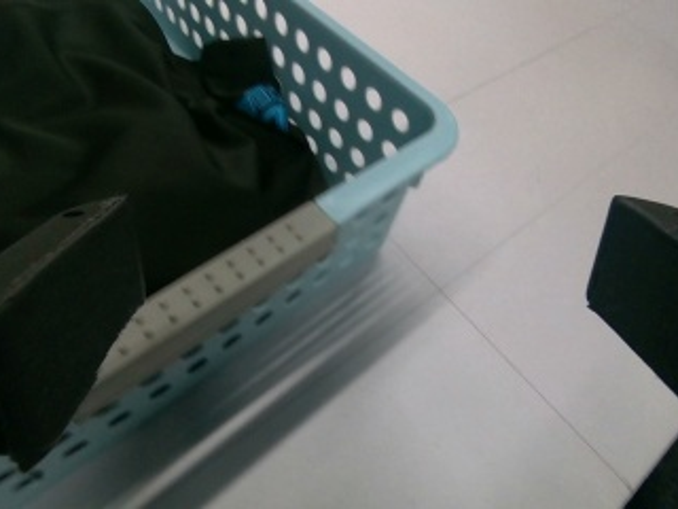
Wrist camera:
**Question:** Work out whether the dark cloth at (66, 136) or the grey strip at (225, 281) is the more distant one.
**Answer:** It's the dark cloth.

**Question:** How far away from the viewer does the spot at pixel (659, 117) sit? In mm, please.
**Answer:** I'd estimate 308 mm.

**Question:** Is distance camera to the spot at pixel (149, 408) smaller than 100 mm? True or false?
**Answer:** false

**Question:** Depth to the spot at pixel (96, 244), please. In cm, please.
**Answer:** It's roughly 7.3 cm from the lens.

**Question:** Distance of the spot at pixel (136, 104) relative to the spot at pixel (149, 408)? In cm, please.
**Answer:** Estimated: 12.2 cm.

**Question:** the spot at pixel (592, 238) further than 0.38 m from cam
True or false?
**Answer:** false

